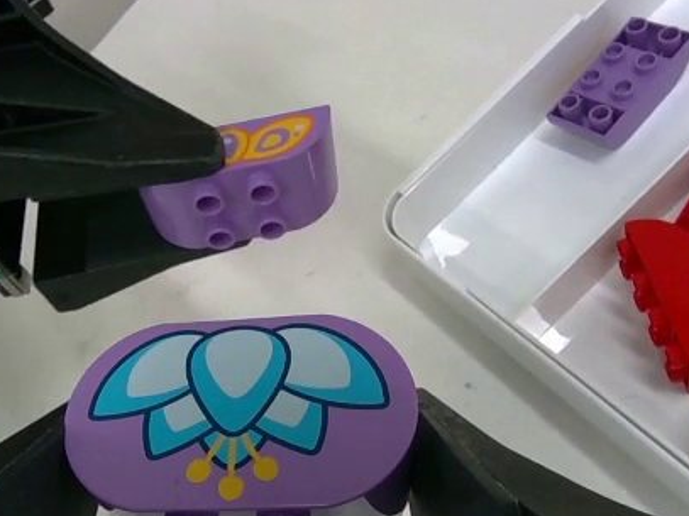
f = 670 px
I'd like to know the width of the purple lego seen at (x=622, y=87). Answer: Approx. 35 millimetres.
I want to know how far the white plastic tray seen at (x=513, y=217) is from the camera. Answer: Approx. 319 millimetres.
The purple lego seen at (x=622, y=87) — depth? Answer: Approx. 297 millimetres.
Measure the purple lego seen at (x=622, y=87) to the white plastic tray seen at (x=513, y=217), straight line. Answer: Approx. 73 millimetres.
